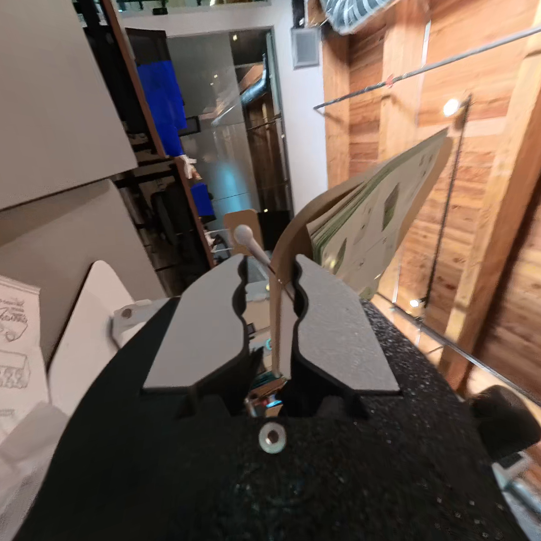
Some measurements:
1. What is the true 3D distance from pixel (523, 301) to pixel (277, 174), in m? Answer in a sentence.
A straight line from pixel (523, 301) to pixel (277, 174) would be 3.38 m long.
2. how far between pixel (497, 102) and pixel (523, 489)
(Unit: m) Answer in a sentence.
The straight-line distance between pixel (497, 102) and pixel (523, 489) is 3.29 m.
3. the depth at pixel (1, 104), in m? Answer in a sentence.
The distance between the lens and pixel (1, 104) is 0.10 m.
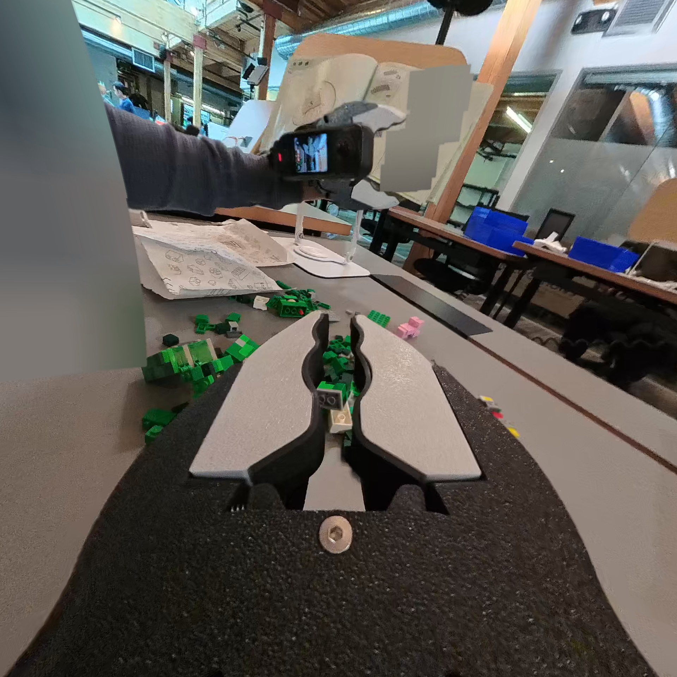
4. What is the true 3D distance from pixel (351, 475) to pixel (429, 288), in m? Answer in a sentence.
A straight line from pixel (351, 475) to pixel (429, 288) would be 0.54 m long.
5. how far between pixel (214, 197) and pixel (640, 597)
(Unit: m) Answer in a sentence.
The straight-line distance between pixel (214, 197) and pixel (640, 597) is 0.48 m.
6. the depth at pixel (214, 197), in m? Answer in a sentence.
The distance between the lens and pixel (214, 197) is 0.33 m.
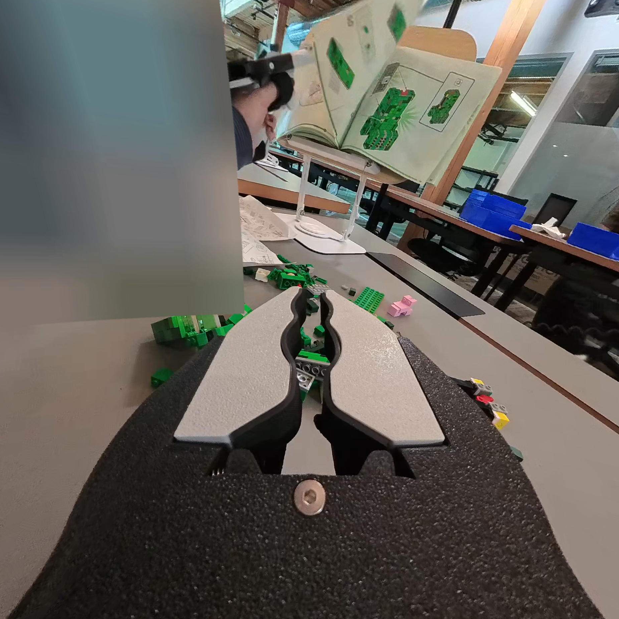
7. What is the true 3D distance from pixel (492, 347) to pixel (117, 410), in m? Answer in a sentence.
A straight line from pixel (492, 347) to pixel (117, 410) would be 0.43 m long.
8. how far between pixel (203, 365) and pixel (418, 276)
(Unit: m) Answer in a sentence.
The straight-line distance between pixel (203, 365) and pixel (418, 276) is 0.57 m.
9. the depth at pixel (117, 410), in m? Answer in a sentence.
The distance between the lens and pixel (117, 410) is 0.16 m.
